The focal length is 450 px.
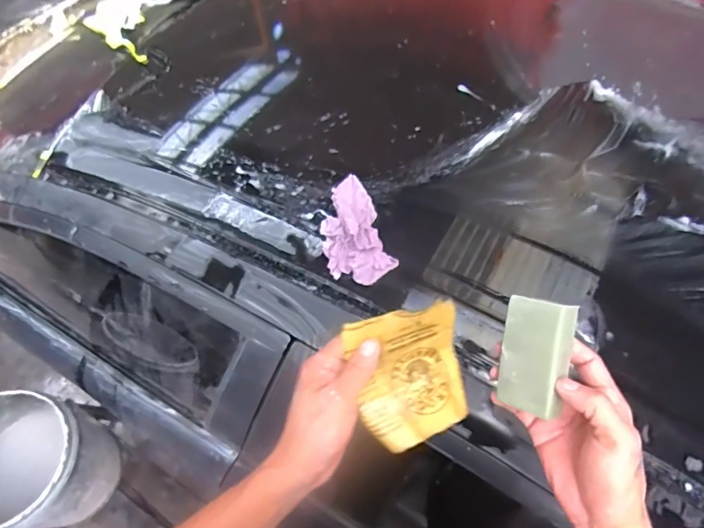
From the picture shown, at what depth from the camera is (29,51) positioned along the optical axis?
4.391 ft

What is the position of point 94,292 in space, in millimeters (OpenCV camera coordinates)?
(-485, 54, 837)

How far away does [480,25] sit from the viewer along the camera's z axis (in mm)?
897

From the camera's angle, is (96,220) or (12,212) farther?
(12,212)

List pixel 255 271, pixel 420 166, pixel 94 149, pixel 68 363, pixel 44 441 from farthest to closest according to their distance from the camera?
pixel 44 441, pixel 68 363, pixel 94 149, pixel 420 166, pixel 255 271

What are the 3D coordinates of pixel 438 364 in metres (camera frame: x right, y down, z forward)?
(0.088, 0.102, 0.453)

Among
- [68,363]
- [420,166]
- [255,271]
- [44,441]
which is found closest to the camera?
[255,271]

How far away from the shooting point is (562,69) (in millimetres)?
824

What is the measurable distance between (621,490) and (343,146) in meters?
0.58

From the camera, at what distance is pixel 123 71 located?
92.1 cm

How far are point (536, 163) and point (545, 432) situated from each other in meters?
0.45

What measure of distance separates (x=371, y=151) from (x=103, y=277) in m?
0.53

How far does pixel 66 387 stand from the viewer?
1810mm

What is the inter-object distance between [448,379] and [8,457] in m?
1.24

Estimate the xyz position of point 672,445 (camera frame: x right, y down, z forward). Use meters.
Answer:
(0.384, 0.217, 0.533)

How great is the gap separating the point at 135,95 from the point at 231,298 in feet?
1.58

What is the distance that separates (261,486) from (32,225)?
72.6 cm

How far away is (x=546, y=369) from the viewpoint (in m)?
0.37

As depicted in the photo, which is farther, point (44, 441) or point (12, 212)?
point (44, 441)

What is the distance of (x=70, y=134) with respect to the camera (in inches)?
32.50

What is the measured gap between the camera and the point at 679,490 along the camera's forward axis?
533mm

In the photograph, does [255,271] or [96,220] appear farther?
[96,220]

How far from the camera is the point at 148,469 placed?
163.0 centimetres
